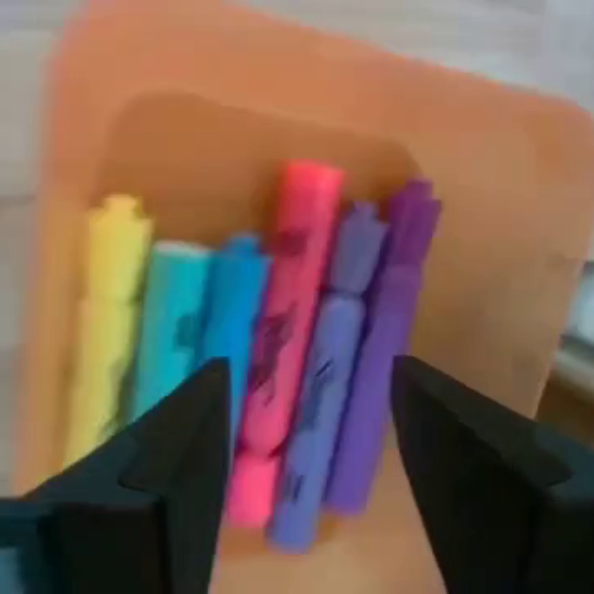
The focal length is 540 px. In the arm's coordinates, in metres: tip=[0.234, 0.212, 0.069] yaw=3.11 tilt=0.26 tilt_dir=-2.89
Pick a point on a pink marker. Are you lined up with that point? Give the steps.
Pink marker: pixel (312, 180)
Where the gripper would land: (258, 301)
Gap right in the picture ≈ 0.017 m
Gap up in the picture ≈ 0.036 m
Picture right, in the arm's axes = (cos(yaw), sin(yaw)) = (cos(3.11), sin(3.11)) = (-1.000, 0.032)
Picture up, in the arm's axes = (-sin(yaw), cos(yaw)) = (-0.032, -1.000)
Move = gap right × picture right + gap up × picture up = 0.017 × (-1.000, 0.032) + 0.036 × (-0.032, -1.000) = (-0.018, -0.035) m
Goal = tip + move = (0.234, 0.212) + (-0.018, -0.035) = (0.216, 0.177) m
Length of the move = √((-0.018)² + (-0.035)²) = 0.039 m
Lined up (within 0.02 m)? 0.039 ≥ 0.02, so no
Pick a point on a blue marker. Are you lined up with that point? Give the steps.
Blue marker: pixel (235, 286)
Where the gripper would land: (258, 301)
Gap right in the picture ≈ -0.007 m
Gap up in the picture ≈ 0.006 m
Picture right, in the arm's axes = (cos(yaw), sin(yaw)) = (cos(3.11), sin(3.11)) = (-1.000, 0.032)
Picture up, in the arm's axes = (-sin(yaw), cos(yaw)) = (-0.032, -1.000)
Move = gap right × picture right + gap up × picture up = -0.007 × (-1.000, 0.032) + 0.006 × (-0.032, -1.000) = (0.007, -0.006) m
Goal = tip + move = (0.234, 0.212) + (0.007, -0.006) = (0.241, 0.206) m
Length of the move = √(0.007² + (-0.006)²) = 0.009 m
Lined up (within 0.02 m)? 0.009 < 0.02, so yes
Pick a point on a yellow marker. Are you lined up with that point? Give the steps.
Yellow marker: pixel (117, 223)
Where the gripper would land: (258, 301)
Gap right in the picture ≈ -0.040 m
Gap up in the picture ≈ 0.025 m
Picture right, in the arm's axes = (cos(yaw), sin(yaw)) = (cos(3.11), sin(3.11)) = (-1.000, 0.032)
Picture up, in the arm's axes = (-sin(yaw), cos(yaw)) = (-0.032, -1.000)
Move = gap right × picture right + gap up × picture up = -0.040 × (-1.000, 0.032) + 0.025 × (-0.032, -1.000) = (0.039, -0.026) m
Goal = tip + move = (0.234, 0.212) + (0.039, -0.026) = (0.273, 0.186) m
Length of the move = √(0.039² + (-0.026)²) = 0.047 m
Lined up (within 0.02 m)? 0.047 ≥ 0.02, so no
